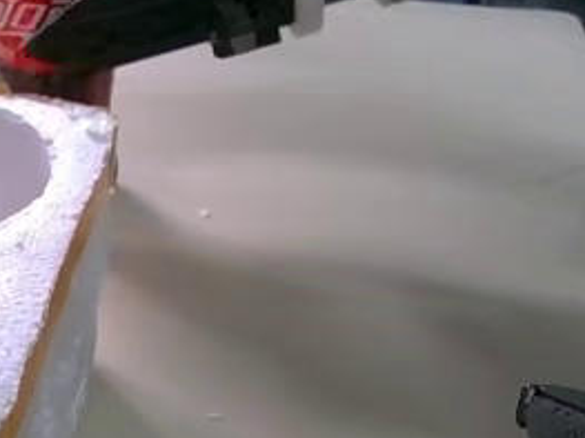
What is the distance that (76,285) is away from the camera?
22.2cm

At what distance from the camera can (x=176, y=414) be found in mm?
291

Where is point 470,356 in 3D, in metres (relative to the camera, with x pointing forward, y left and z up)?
(0.340, -0.066, -0.052)

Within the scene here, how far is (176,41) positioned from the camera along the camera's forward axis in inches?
13.36

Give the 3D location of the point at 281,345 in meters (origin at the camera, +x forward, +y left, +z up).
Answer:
(0.327, 0.004, -0.047)

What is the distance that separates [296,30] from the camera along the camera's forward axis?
0.347 m

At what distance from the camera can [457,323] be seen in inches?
13.95

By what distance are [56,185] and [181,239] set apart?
0.484ft

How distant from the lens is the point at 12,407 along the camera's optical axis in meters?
0.167

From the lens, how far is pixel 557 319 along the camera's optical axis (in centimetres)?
36.7

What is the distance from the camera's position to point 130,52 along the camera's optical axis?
0.340 m

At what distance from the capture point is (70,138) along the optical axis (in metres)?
0.242

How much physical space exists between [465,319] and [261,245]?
0.285 feet

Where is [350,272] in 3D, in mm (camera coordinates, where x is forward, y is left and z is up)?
(370, -23, -22)
